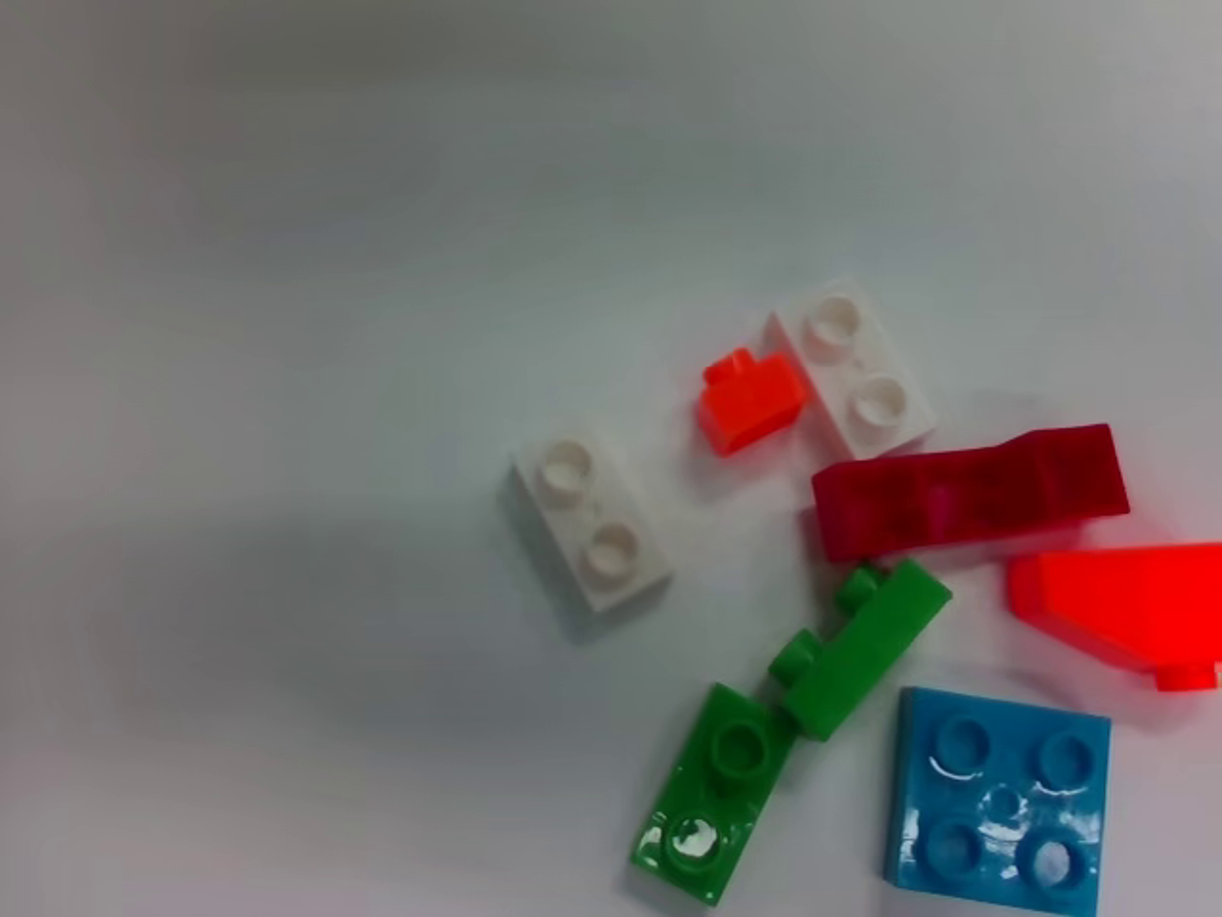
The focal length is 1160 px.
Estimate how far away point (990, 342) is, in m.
0.20
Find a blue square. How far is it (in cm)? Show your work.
Location: (999, 803)
Edge pixels: (896, 787), (1102, 817)
Size in the image = √((1102 − 896)² + (817 − 787)²) = 208 px
Actual size ≈ 3.1 cm
Depth = focal length × actual size ÷ size in the image = 1160 × 3.1 ÷ 208 = 17.3 cm
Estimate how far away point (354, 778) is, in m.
0.19
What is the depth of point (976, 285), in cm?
20.6
